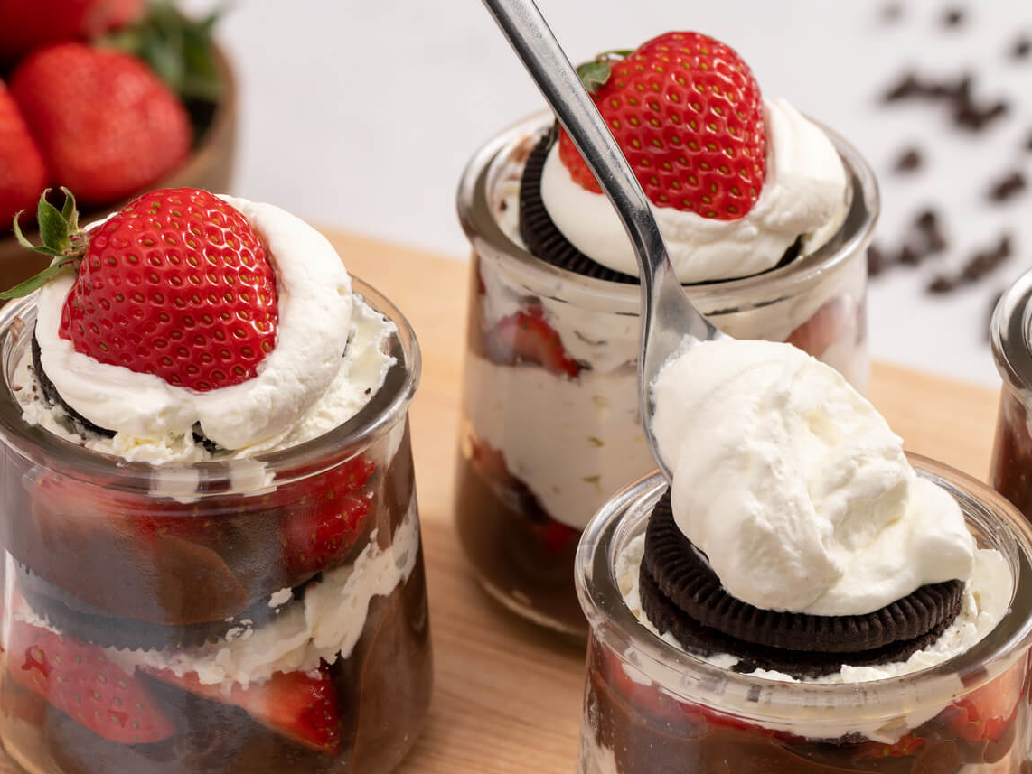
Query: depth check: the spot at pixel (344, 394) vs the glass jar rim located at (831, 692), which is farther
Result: The spot at pixel (344, 394)
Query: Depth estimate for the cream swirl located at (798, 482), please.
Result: 37.6 centimeters
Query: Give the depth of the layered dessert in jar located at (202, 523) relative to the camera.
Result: 40.1 centimeters
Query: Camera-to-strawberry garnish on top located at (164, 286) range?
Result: 39.9 centimeters
